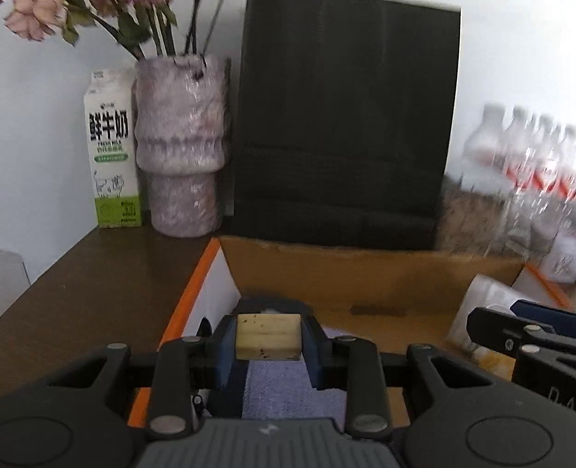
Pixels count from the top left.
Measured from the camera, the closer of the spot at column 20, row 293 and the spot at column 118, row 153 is the spot at column 118, row 153.
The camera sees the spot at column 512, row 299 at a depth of 24.9 cm.
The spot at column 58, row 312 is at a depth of 29.4 cm.
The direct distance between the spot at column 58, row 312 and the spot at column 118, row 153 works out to 23.7 cm.
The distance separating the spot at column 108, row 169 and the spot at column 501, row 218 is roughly 55.6 cm.
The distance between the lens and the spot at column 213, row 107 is 39.1 cm.
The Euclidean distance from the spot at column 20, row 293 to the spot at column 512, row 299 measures 101.9 cm.
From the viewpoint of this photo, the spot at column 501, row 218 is 41.0 cm away.
